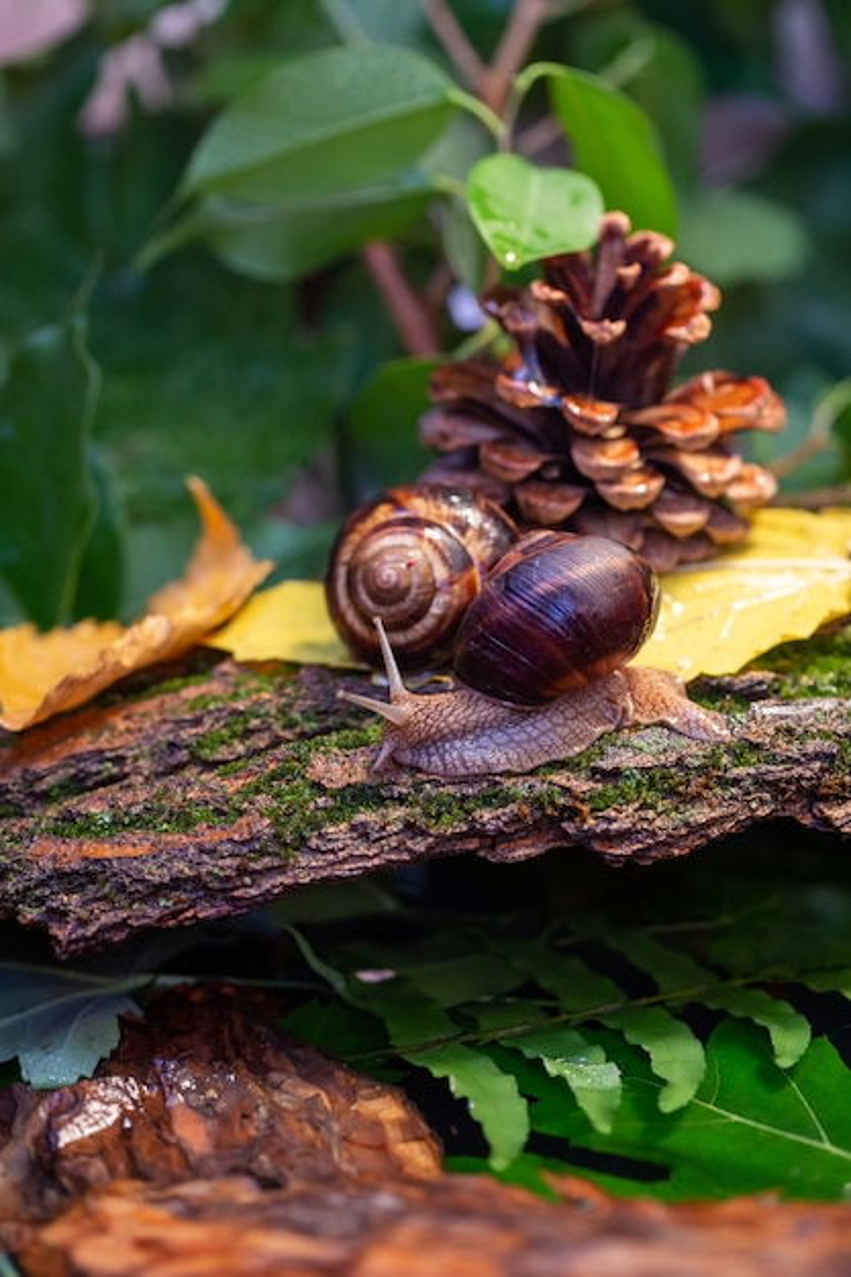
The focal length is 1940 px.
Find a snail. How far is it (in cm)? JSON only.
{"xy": [537, 663], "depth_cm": 32.1}
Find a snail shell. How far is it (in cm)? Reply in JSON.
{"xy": [556, 617], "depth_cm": 31.8}
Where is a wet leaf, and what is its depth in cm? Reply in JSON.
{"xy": [531, 209], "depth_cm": 35.0}
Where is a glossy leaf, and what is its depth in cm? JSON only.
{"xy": [292, 229], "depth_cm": 43.7}
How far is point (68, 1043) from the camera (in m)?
0.318
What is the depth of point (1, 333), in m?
0.484
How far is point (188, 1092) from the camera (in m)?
0.308
